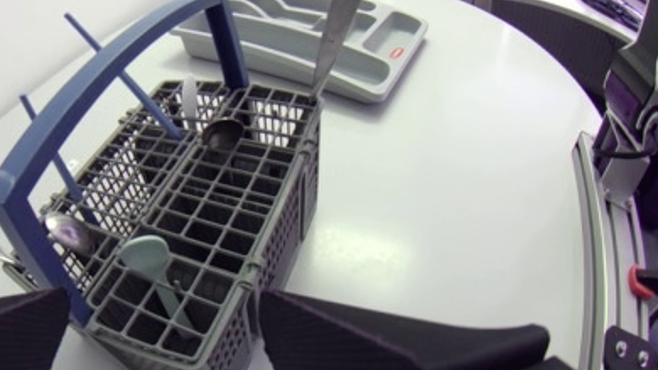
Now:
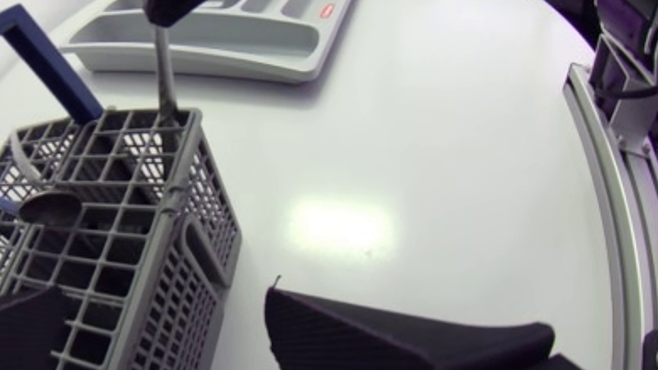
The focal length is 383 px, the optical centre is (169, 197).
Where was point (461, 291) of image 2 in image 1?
[469, 272]
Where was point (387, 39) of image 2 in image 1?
[440, 86]
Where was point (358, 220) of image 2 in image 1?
[401, 209]
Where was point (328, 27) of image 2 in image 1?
[396, 65]
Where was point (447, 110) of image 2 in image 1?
[477, 148]
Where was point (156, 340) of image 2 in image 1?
[277, 237]
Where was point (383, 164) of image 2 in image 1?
[424, 175]
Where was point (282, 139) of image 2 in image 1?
[351, 142]
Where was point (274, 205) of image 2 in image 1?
[341, 186]
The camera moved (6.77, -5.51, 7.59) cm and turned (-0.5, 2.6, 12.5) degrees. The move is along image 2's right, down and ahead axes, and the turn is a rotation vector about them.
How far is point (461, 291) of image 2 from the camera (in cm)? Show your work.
In image 1: (469, 272)
Lens distortion: too large to triangulate
Depth by eye ≈ 19.2 cm
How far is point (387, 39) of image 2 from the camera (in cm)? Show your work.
In image 1: (440, 86)
Lens distortion: too large to triangulate
Depth by eye ≈ 35.8 cm
